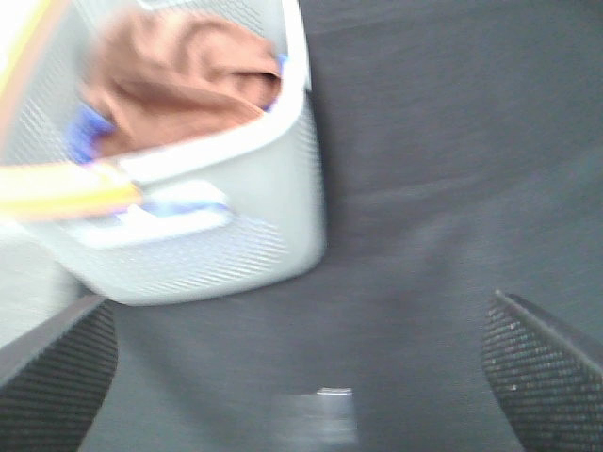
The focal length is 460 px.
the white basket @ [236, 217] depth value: 353 millimeters
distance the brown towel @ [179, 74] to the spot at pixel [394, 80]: 274 millimeters
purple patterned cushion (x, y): Purple patterned cushion not visible
